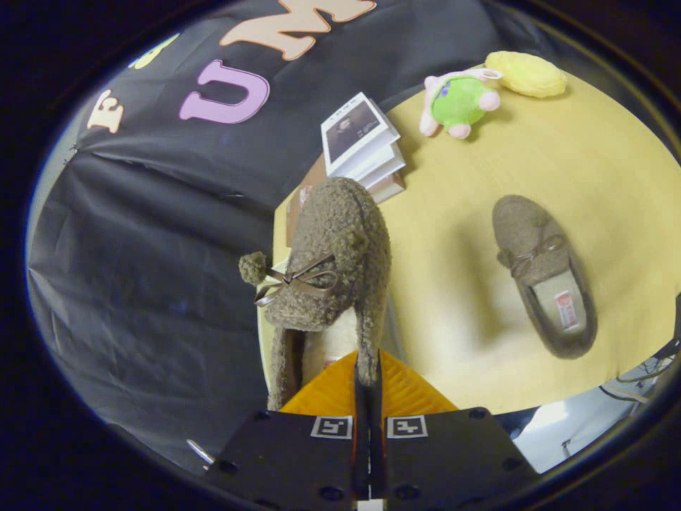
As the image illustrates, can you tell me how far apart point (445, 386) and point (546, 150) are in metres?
0.471

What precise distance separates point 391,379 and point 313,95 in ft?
2.816

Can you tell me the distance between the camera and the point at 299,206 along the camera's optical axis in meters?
0.639

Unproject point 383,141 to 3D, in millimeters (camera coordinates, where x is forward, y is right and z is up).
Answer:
(388, 74, 250)

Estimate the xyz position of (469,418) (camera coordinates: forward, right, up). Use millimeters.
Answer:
(54, 44, -68)

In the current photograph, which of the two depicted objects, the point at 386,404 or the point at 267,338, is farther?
the point at 267,338

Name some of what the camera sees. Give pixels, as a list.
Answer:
- yellow table [622,171]
- fuzzy brown shoe [331,262]

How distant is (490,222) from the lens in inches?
11.46

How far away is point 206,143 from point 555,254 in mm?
1049

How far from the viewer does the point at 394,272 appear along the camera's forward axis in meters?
0.415

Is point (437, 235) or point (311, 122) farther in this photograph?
point (311, 122)

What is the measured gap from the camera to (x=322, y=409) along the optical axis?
81 millimetres

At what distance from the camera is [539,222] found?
0.602 ft

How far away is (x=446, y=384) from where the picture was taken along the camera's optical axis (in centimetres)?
27.8

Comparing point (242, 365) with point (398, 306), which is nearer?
point (398, 306)

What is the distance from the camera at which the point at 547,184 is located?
0.728 feet

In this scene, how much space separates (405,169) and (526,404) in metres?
0.539

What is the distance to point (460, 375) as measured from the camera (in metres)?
0.268
